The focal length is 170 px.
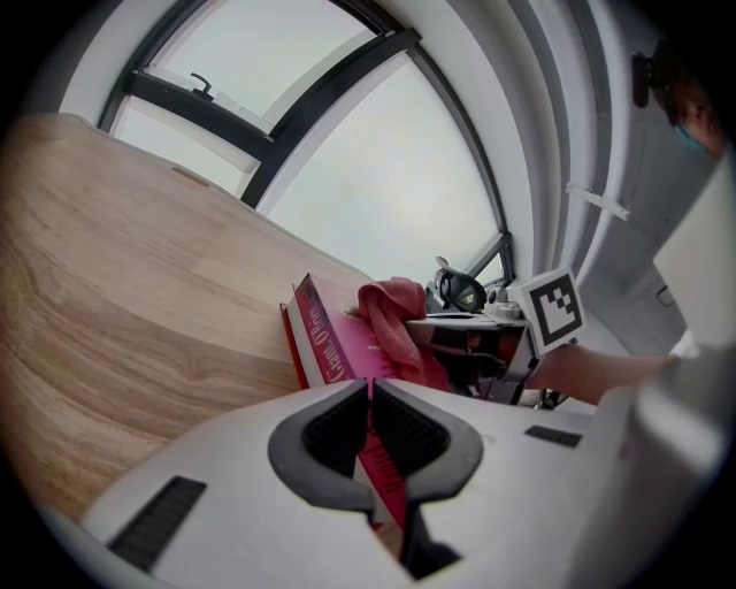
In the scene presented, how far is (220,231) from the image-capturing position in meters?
0.227

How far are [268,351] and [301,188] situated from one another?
0.838 m

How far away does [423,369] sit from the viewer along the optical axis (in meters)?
0.153

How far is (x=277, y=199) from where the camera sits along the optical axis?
2.359ft

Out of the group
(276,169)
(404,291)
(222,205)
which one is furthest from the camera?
(276,169)

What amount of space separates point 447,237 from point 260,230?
1232 mm

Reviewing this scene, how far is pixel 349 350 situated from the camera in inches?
5.08

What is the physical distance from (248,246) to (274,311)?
0.496 ft

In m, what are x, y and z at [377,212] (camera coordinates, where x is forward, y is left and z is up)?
(0.928, -0.058, 0.461)

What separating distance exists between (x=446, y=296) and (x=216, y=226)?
0.769 metres

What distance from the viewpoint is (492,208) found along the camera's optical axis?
1160 mm

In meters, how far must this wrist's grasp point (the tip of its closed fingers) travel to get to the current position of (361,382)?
0.013

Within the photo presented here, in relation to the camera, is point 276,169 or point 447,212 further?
point 447,212

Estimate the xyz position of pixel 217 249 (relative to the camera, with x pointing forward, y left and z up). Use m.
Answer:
(0.198, 0.211, 0.063)

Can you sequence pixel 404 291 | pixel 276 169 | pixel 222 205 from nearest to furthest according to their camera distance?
pixel 404 291
pixel 222 205
pixel 276 169

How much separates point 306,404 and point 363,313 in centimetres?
12.2

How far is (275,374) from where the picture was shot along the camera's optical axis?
135mm

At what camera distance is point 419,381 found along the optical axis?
0.471 feet

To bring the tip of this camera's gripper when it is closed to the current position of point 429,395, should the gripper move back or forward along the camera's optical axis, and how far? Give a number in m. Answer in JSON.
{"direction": "back", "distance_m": 0.031}

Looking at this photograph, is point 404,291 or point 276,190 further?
point 276,190

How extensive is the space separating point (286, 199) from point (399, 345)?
0.876 metres

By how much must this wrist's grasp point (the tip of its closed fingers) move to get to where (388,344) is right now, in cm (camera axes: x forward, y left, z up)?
(4.8, -1.1, 0.6)

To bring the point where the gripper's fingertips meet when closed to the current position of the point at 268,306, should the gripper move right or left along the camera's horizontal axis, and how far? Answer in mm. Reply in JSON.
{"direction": "left", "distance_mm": 128}

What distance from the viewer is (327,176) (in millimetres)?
737

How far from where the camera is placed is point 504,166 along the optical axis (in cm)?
77.6

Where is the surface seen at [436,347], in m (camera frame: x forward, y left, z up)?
(0.172, -0.072, -0.057)

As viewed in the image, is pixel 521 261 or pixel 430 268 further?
pixel 521 261
